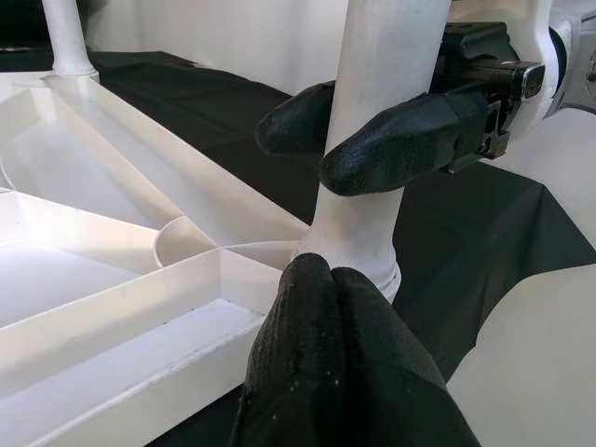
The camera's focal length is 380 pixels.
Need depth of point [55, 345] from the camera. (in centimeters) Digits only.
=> 15.0
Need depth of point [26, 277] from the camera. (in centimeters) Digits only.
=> 20.1
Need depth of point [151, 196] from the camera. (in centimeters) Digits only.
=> 25.3
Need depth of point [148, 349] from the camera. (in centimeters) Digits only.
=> 16.8
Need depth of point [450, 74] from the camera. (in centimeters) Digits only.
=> 14.6
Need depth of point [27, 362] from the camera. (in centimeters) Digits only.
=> 14.4
